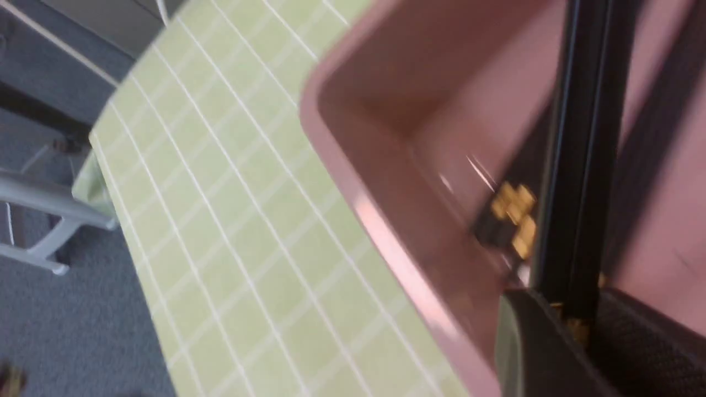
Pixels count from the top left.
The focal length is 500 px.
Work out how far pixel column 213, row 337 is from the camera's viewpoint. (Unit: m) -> ~0.380m.
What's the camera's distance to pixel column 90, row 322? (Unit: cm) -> ~161.5cm.
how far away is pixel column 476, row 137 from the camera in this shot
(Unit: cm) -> ~32.0cm.
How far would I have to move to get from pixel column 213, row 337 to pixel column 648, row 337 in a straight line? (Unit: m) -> ~0.336m.
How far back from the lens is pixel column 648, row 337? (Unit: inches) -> ~3.7in.
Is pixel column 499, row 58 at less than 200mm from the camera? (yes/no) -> No.
